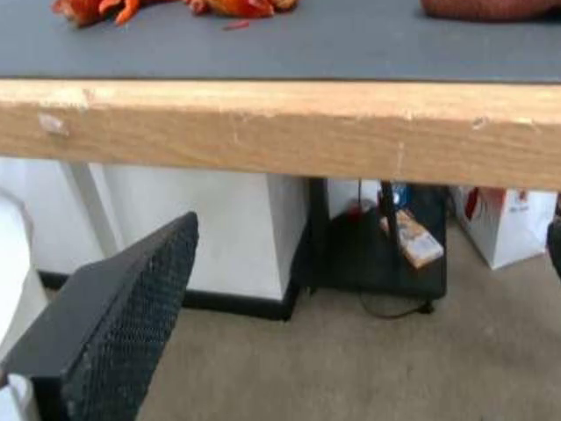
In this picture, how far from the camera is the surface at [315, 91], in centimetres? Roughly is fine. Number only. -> 18
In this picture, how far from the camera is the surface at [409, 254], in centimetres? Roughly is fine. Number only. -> 116
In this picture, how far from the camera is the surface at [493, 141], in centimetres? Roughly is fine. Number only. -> 15
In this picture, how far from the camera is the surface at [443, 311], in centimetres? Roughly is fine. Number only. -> 113
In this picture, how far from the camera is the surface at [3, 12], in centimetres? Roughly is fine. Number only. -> 38
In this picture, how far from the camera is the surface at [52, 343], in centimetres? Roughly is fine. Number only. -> 8
